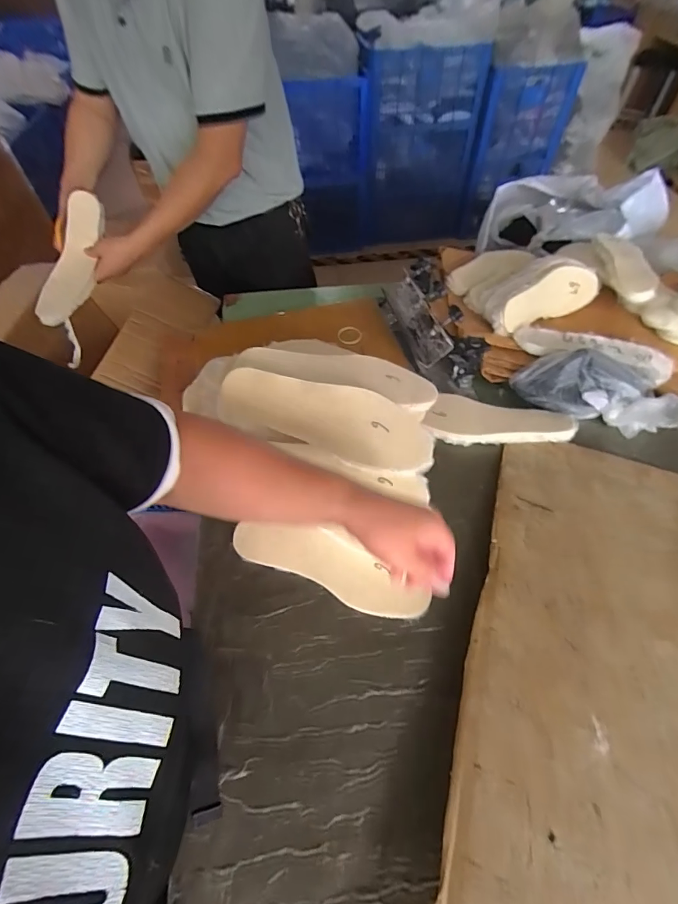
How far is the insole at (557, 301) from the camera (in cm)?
81.7
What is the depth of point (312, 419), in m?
0.523
